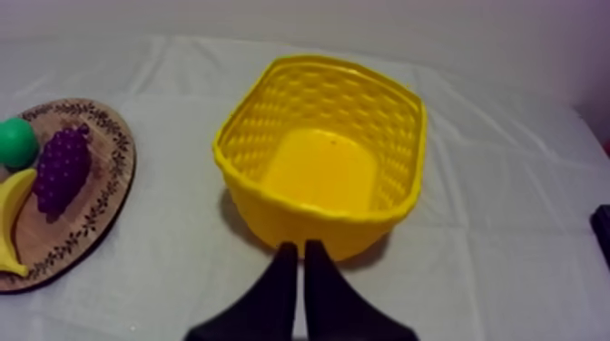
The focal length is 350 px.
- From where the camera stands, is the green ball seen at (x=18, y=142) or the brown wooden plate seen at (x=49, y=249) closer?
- the brown wooden plate
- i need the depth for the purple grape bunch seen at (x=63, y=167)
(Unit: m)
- 0.318 m
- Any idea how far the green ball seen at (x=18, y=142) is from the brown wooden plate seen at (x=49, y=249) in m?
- 0.158 m
